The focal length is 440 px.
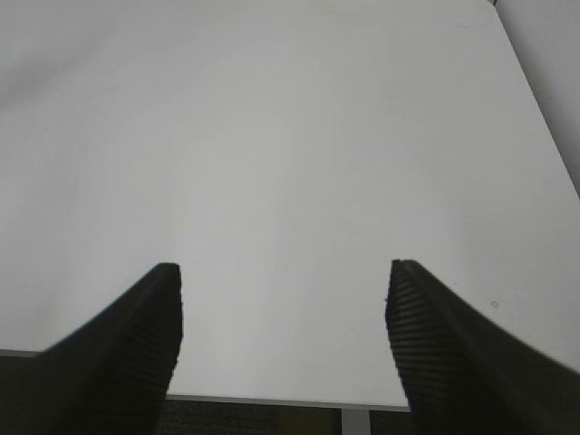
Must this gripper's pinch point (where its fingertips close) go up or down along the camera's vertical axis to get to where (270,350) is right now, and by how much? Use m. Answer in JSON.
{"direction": "down", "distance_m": 0.080}

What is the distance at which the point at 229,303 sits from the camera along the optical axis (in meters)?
0.338

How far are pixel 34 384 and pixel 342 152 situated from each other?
0.382 metres

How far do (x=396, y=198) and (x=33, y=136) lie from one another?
0.358 meters

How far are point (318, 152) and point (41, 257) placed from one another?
256 mm

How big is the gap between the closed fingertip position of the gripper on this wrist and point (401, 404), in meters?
0.216

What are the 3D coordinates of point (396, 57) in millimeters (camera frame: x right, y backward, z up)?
(122, -523, 168)

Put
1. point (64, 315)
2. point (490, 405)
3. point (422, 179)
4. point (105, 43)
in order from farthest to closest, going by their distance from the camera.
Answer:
1. point (105, 43)
2. point (422, 179)
3. point (64, 315)
4. point (490, 405)

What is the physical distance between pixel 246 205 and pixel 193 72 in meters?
0.200

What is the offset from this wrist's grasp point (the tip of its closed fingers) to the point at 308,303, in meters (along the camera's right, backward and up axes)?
(0.013, -0.217, -0.052)

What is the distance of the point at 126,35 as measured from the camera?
550mm

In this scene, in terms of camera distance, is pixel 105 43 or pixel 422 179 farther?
pixel 105 43

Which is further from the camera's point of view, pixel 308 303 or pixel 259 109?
pixel 259 109

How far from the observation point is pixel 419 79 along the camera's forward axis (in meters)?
0.498

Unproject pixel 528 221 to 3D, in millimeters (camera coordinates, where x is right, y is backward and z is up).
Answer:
(200, -380, -17)

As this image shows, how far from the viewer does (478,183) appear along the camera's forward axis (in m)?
0.407

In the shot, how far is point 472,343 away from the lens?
0.079m

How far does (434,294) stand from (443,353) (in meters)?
0.014

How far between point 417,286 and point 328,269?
25.7cm

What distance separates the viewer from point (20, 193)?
1.312ft

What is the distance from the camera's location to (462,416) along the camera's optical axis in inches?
3.04

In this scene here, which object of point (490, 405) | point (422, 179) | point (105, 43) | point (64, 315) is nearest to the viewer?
point (490, 405)

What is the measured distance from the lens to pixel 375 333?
0.323 meters

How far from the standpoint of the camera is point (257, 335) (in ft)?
1.058

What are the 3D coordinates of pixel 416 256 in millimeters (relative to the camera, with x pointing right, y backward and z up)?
(101, -362, -44)

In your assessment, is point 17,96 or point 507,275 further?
point 17,96

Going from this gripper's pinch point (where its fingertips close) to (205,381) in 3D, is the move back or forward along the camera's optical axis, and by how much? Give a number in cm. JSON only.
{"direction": "forward", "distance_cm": 18.3}
